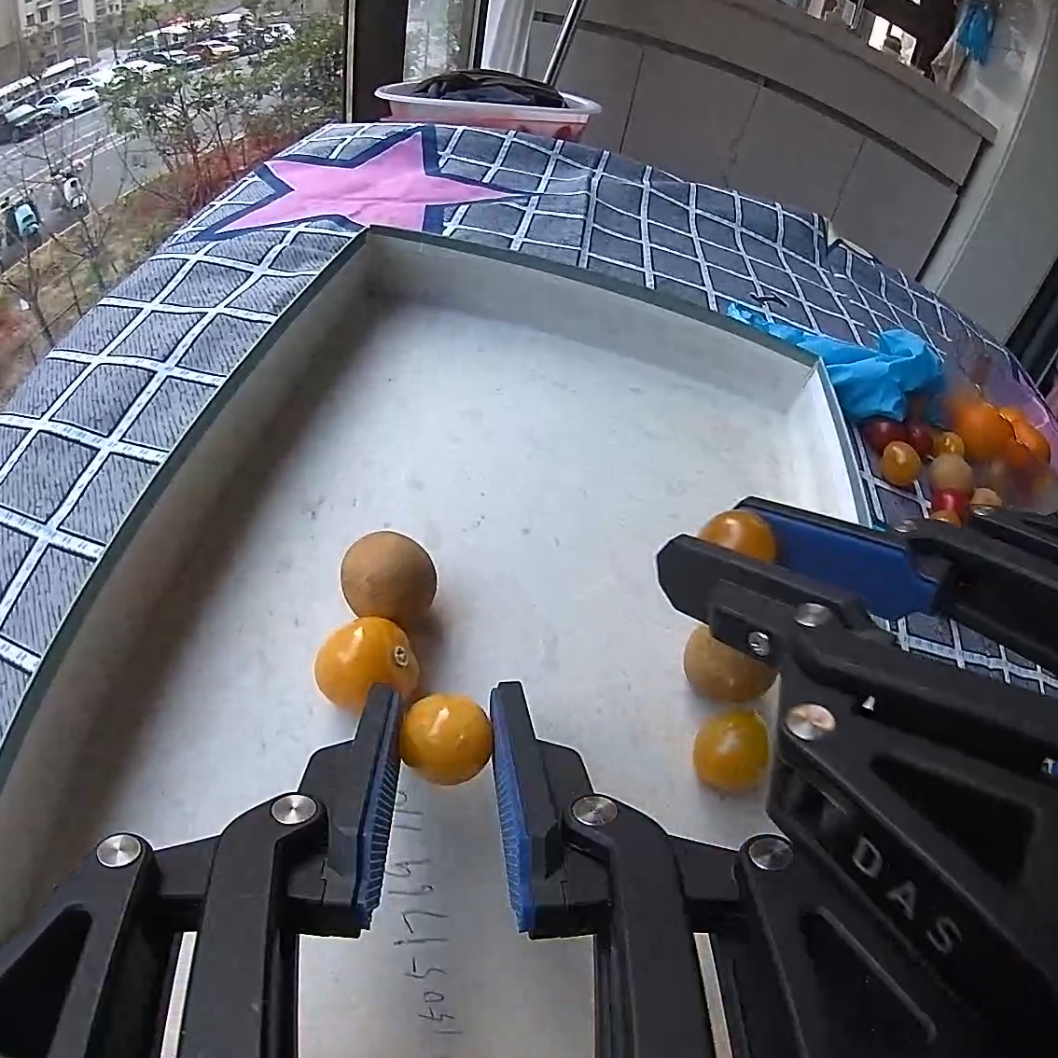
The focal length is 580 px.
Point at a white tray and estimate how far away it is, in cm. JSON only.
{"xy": [535, 438], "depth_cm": 19.6}
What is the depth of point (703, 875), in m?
0.07
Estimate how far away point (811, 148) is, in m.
0.90
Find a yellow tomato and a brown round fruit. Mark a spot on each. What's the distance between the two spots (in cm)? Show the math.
Yellow tomato: pixel (446, 738), depth ~ 10.6 cm
Brown round fruit: pixel (390, 577), depth ~ 13.9 cm
Difference across the image ~ 3.2 cm
Depth difference = 13.9 - 10.6 = 3.3 cm
Total distance = sqrt(difference across the image**2 + depth difference**2) = sqrt(3.2**2 + 3.3**2) = 4.6 cm
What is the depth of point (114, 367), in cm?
20.4
